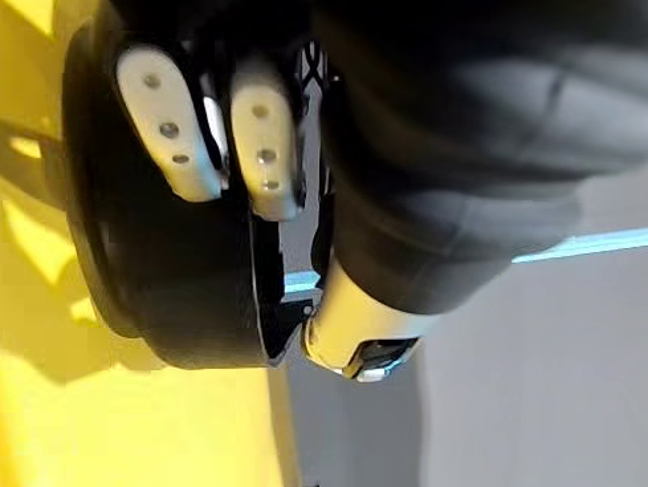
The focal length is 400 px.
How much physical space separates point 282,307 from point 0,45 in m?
0.128

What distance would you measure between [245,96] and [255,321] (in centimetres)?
7.2

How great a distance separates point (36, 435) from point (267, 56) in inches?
3.68

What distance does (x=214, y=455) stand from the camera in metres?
0.217

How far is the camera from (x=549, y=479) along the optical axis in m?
0.794

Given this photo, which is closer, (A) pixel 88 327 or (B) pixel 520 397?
(A) pixel 88 327

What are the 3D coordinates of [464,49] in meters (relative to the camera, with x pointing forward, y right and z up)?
(0.047, 0.016, 0.022)

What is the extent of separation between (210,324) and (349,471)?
80.0cm

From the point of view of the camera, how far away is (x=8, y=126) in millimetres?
89

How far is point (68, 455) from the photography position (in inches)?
3.72

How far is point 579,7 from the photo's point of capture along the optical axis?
41 millimetres

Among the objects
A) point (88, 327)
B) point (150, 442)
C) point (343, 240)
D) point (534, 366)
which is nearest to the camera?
point (343, 240)

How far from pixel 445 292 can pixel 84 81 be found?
4.27 inches

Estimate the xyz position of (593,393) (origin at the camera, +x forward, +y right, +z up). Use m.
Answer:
(0.777, 0.545, -0.303)

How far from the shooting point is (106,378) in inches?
4.54

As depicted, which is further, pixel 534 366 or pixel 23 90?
pixel 534 366

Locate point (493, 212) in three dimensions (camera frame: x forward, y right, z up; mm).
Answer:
(63, 27, 5)

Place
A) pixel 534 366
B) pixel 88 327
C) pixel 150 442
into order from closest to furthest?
pixel 88 327, pixel 150 442, pixel 534 366

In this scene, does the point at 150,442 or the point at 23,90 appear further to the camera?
the point at 150,442

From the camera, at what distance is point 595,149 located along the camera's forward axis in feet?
0.175

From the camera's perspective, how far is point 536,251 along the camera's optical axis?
0.231ft

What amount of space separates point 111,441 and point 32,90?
97 millimetres

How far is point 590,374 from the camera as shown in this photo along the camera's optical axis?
2.538ft
